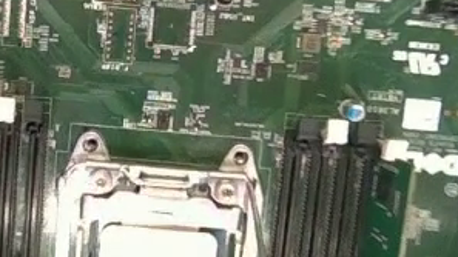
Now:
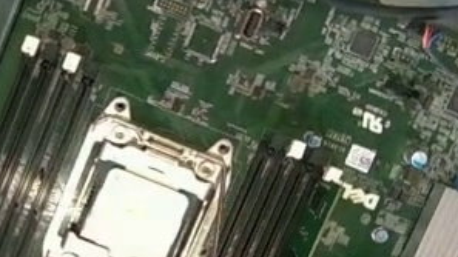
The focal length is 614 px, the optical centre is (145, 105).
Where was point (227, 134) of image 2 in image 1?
[239, 137]
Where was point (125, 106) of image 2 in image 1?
[97, 142]
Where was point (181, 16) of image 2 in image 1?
[131, 4]
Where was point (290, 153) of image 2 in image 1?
[329, 138]
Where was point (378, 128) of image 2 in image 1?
[434, 68]
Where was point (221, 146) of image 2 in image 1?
[236, 156]
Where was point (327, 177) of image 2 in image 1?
[389, 156]
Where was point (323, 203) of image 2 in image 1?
[394, 193]
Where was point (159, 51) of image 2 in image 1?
[118, 58]
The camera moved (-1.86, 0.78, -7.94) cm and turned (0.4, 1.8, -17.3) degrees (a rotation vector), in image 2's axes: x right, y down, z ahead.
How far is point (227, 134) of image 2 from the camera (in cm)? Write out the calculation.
Same point in image 1: (239, 137)
Lens distortion: small
Without the rotation = (239, 137) rotated by (-0.4, -1.8, 17.3) degrees = (205, 165)
Parallax in y = 165 - 134 = 31 px
Pixels from centre = 165 - 105 = 60 px
Depth = (focal length * move down - pixels from centre * move ahead) / parallax = (614 * 0.78 - 60 * (-7.94)) / 31 = (478.92 - (-476.4)) / 31 = 955.32 / 31 = 30.8 cm
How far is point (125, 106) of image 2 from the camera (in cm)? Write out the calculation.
Same point in image 1: (97, 142)
Lens distortion: small
Without the rotation = (97, 142) rotated by (-0.4, -1.8, 17.3) degrees = (68, 127)
Parallax in x = 68 - 125 = -57 px
Pixels from centre = 68 - 145 = -77 px
Depth = (focal length * move right - pixels from centre * move ahead) / parallax = (614 * (-1.86) - (-77) * (-7.94)) / (-57) = (-1142.04 - 611.38) / (-57) = -1753.42 / (-57) = 30.8 cm
